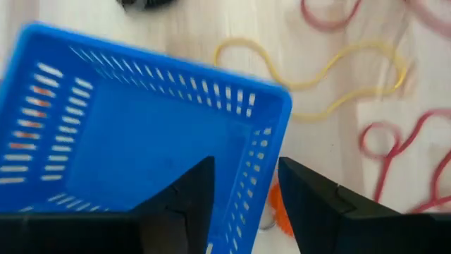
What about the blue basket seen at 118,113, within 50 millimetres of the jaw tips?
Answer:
no
